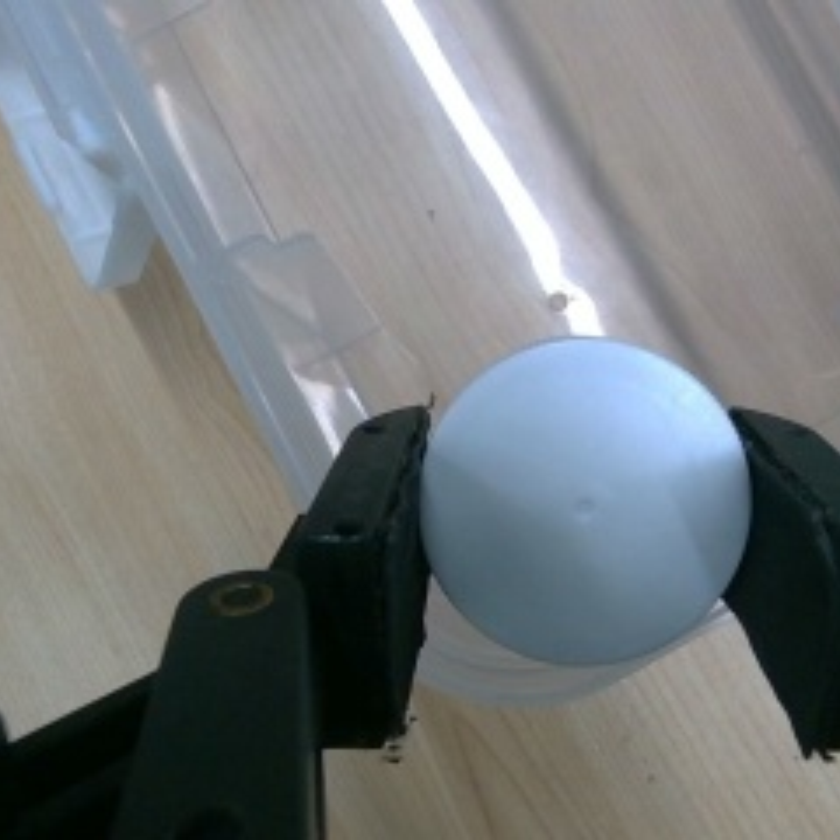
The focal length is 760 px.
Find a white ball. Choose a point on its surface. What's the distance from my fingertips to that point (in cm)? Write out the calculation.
Where the fingertips would meet: pixel (570, 463), depth ≈ 11.2 cm
White ball: pixel (586, 467), depth ≈ 8.6 cm
Forward = object depth - fingertip depth = 8.6 - 11.2 = -2.6 cm
Right of the fingertips ≈ 0.0 cm
Down from the fingertips ≈ -0.1 cm
Straight-line distance = √(forward² + right² + down²) = √((-2.6)² + 0.0² + (-0.1)²) = 2.6 cm
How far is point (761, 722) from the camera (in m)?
0.232
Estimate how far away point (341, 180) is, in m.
0.241
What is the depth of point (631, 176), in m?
0.243
